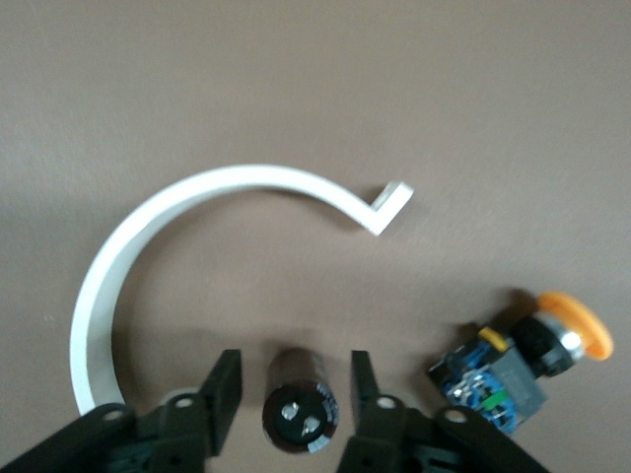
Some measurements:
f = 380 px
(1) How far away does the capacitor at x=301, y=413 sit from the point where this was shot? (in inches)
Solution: I'd say 5.6 inches.
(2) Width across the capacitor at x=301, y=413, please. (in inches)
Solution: roughly 1.0 inches
